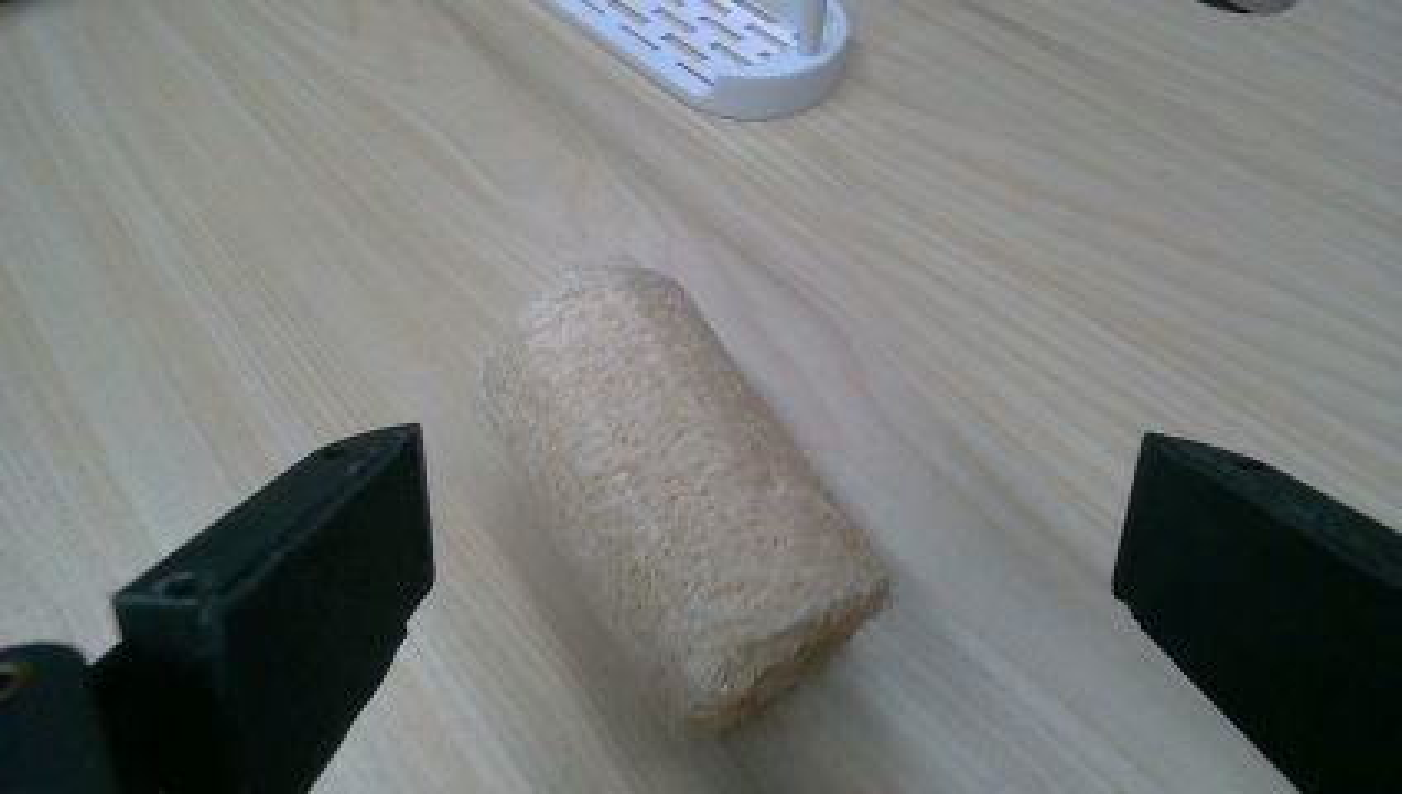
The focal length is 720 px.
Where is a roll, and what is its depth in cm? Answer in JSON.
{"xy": [682, 491], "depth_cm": 11.7}
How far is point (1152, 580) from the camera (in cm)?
8.3
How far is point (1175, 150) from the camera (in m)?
0.234
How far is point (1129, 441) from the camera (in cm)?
17.7
